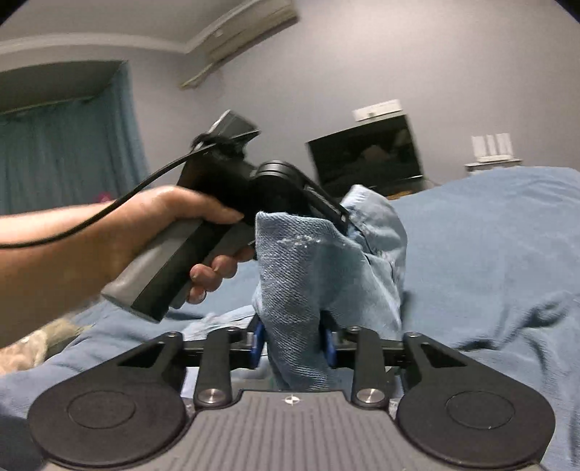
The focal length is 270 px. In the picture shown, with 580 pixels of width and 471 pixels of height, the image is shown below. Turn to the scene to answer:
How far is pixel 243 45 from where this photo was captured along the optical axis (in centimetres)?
218.5

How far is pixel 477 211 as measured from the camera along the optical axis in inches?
24.65

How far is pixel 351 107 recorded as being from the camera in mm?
1996

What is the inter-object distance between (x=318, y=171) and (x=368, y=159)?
415mm

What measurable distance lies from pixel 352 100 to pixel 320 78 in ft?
1.162

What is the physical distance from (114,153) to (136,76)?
33.58 inches

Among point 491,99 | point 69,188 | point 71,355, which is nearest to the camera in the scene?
point 71,355

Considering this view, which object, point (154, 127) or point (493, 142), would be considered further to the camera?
point (154, 127)

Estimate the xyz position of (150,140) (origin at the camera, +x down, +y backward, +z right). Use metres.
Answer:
(-1.096, -2.210, -1.322)

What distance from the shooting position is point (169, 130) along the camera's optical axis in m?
2.378

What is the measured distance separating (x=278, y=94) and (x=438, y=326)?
2.521m

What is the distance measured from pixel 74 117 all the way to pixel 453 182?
3.004 metres

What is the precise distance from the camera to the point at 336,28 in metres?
1.748

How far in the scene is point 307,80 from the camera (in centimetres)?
207.5

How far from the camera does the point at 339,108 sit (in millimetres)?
2046

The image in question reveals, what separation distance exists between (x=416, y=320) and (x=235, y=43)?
298.1 centimetres

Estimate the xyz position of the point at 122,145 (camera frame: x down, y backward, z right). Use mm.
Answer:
(-1016, -2046, -1535)

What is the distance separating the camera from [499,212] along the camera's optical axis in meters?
0.557

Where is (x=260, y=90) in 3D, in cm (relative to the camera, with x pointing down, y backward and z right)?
(-160.1, -231.7, -28.2)

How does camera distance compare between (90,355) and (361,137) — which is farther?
(361,137)

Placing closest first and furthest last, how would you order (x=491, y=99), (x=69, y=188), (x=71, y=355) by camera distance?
1. (x=71, y=355)
2. (x=491, y=99)
3. (x=69, y=188)

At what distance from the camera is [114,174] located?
7.071ft

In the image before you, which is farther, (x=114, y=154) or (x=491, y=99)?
(x=114, y=154)
